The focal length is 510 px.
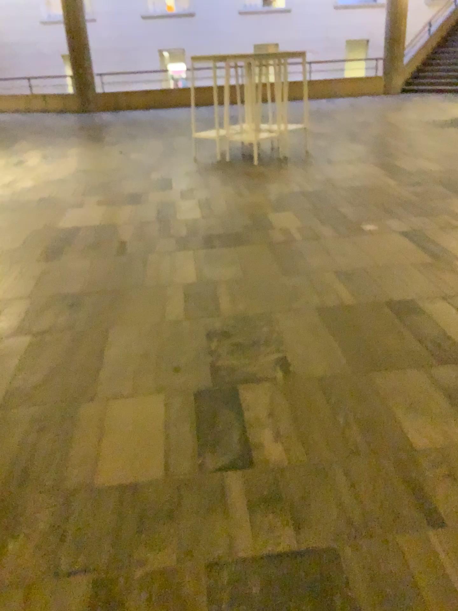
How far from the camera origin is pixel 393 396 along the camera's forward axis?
1893 mm

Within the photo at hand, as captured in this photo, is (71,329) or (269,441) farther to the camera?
(71,329)

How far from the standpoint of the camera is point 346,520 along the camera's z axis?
1405 millimetres

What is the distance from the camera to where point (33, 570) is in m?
1.31

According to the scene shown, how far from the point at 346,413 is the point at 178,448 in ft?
1.98

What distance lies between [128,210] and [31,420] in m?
2.84

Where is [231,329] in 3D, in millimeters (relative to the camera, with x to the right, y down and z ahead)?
(16, 145, 2430)

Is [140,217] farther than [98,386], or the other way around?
[140,217]

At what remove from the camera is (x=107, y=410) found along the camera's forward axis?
1906 mm

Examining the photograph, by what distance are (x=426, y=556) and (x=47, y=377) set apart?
1.54 meters

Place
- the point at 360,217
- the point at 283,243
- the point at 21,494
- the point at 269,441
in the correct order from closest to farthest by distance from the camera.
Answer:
the point at 21,494 < the point at 269,441 < the point at 283,243 < the point at 360,217

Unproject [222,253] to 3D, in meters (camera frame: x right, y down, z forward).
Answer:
(-0.04, -0.30, 3.37)

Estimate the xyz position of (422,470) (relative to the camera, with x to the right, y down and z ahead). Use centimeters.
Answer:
(59, 52, 156)

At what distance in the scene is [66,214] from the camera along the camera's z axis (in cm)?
442

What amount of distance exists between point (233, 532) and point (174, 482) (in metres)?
0.26

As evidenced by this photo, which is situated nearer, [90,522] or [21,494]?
[90,522]

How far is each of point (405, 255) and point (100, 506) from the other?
2.40 metres

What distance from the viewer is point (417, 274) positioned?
2898 mm

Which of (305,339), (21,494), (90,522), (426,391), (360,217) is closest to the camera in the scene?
(90,522)

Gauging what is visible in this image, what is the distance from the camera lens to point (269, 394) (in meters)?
1.96

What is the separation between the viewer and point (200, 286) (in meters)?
2.90

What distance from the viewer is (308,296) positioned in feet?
8.90

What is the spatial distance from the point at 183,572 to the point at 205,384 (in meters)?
0.83
